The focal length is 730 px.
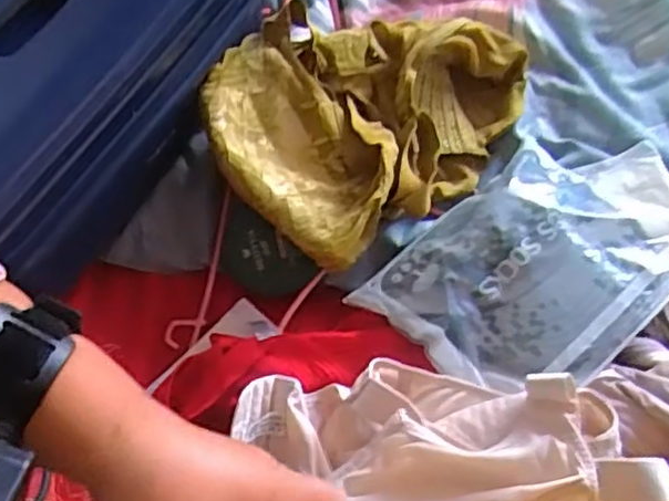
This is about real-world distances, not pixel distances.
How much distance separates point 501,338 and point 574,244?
0.279 ft

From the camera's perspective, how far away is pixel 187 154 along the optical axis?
0.62 meters

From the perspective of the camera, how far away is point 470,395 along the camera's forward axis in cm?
48.1

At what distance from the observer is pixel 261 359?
513mm

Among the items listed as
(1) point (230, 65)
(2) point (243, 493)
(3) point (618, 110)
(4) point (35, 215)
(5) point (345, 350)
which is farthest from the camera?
(3) point (618, 110)

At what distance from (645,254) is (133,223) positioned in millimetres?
378

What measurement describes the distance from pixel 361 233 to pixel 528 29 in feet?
0.94

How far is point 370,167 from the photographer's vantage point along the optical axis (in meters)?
0.56

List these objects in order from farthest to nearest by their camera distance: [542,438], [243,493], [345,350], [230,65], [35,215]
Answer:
1. [230,65]
2. [345,350]
3. [35,215]
4. [542,438]
5. [243,493]

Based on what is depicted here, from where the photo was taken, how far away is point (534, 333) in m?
0.50

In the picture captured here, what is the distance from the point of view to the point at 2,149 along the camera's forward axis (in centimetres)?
44.4

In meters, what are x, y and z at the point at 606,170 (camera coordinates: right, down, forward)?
(0.217, -0.063, 0.609)

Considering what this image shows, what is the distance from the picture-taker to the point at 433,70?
0.62 meters

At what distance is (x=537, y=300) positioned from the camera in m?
0.51

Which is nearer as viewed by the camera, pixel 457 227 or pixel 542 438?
pixel 542 438

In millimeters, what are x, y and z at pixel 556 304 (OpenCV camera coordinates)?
(150, 38, 509)

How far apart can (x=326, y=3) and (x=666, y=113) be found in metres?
0.31

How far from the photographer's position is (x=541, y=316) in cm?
50.6

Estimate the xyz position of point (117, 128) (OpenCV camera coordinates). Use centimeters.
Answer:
(-14.8, -8.3, 49.9)

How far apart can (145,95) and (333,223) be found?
15.9cm

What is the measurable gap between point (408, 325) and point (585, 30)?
0.35 m

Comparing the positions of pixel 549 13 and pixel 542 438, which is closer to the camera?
pixel 542 438

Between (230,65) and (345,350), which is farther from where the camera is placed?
(230,65)
